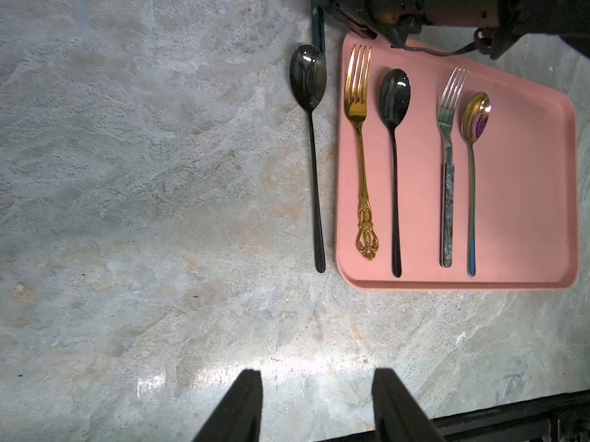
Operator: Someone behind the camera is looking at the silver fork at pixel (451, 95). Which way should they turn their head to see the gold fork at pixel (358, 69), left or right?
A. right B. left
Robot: B
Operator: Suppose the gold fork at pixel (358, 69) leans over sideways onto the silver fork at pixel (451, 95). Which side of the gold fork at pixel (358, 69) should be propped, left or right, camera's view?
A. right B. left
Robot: A
